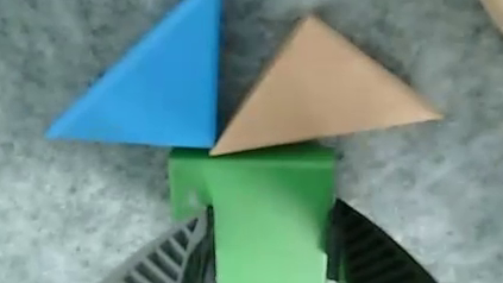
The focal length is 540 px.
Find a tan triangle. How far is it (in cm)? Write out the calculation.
Position in the image: (314, 89)
Edge pixels: (307, 17), (326, 137)
Apparent size = √((326 - 307)² + (137 - 17)²) = 121 px
Physical size ≈ 2.2 cm
Distance from the camera = focal length · physical size / apparent size = 540 · 2.2 / 121 = 9.8 cm
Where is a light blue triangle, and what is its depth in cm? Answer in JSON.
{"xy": [162, 80], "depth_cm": 9.4}
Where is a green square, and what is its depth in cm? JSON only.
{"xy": [262, 205], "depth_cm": 11.0}
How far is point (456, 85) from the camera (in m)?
0.11
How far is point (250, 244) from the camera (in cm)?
11.4
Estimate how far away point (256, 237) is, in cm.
11.3
